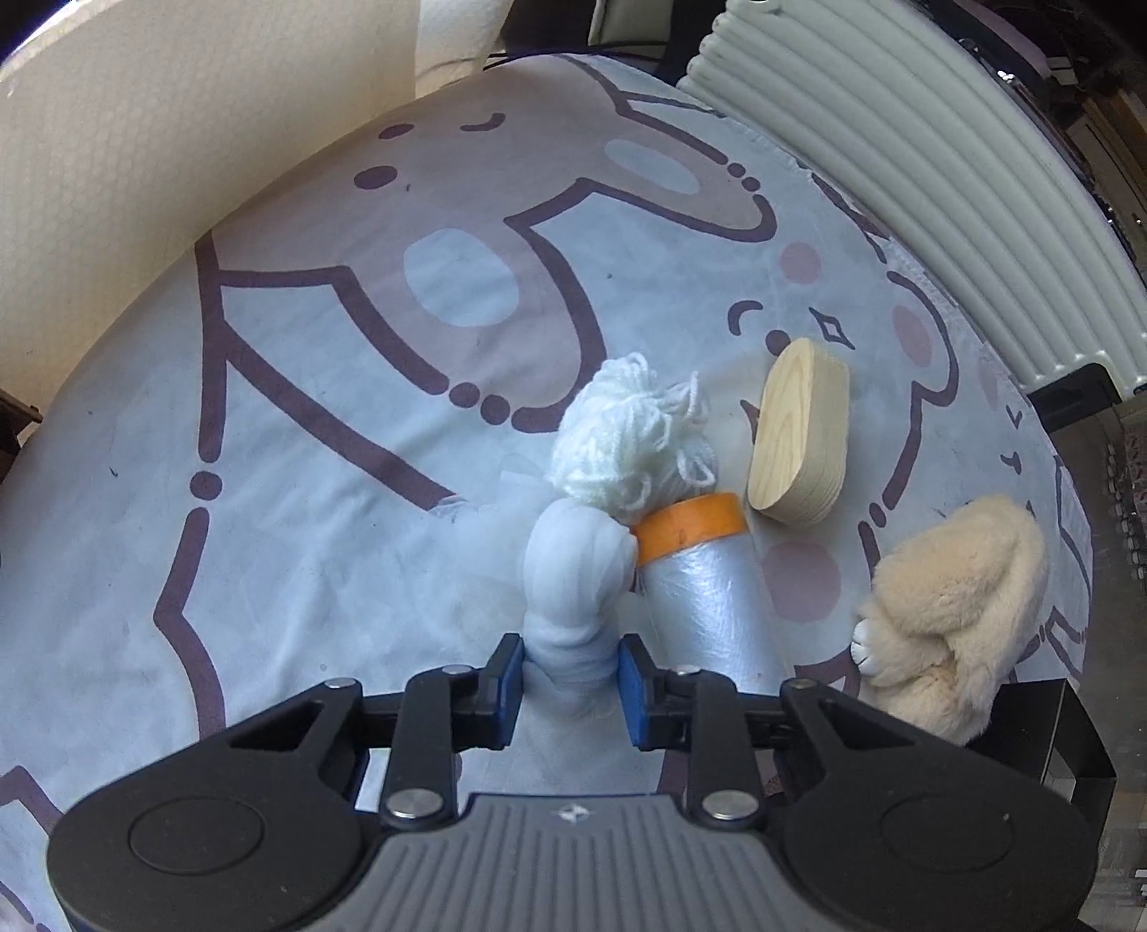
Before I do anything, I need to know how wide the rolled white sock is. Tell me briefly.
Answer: 2.6cm, roughly.
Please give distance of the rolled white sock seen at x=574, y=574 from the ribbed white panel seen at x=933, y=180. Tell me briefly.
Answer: About 42.0cm, straight-line.
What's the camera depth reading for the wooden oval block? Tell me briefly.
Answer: Roughly 20.8cm from the viewpoint.
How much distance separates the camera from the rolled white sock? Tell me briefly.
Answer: The depth is 13.5cm.
